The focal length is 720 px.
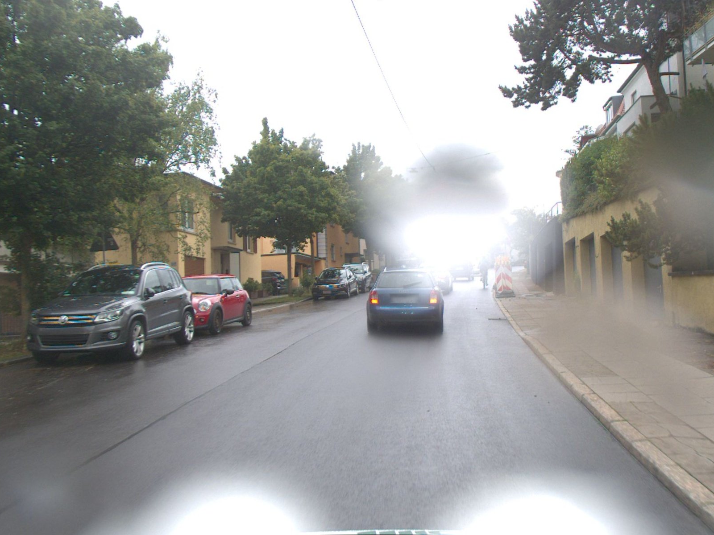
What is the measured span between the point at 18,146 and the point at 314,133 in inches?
1198

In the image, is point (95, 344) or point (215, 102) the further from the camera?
point (215, 102)

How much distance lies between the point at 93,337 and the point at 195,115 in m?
20.6

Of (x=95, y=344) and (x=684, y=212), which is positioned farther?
(x=684, y=212)

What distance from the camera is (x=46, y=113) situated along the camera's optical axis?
1329 cm

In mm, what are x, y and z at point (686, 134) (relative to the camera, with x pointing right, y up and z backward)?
(5491, 2122, -11867)

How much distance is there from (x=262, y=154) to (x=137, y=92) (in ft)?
66.1

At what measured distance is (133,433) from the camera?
6615 millimetres

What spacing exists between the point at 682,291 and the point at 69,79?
12.9 meters

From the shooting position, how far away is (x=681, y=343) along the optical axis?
1100 centimetres

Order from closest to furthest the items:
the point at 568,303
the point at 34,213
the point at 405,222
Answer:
the point at 34,213 → the point at 568,303 → the point at 405,222

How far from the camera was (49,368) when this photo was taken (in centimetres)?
1185

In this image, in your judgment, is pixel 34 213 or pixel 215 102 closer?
pixel 34 213

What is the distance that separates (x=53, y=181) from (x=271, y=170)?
21223 mm

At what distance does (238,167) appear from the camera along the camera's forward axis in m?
36.7

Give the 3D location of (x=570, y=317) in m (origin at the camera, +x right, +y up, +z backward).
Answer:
(5.22, -1.17, -17.48)

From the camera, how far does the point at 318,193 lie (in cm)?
3759

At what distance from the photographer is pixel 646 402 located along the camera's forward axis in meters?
7.10

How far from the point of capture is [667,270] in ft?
48.6

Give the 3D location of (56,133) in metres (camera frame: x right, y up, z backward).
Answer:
(-5.44, 2.31, -13.22)

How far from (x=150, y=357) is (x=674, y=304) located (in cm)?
1023

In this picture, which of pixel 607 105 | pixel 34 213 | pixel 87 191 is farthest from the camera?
pixel 607 105

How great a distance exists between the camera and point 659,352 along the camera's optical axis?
1017 cm
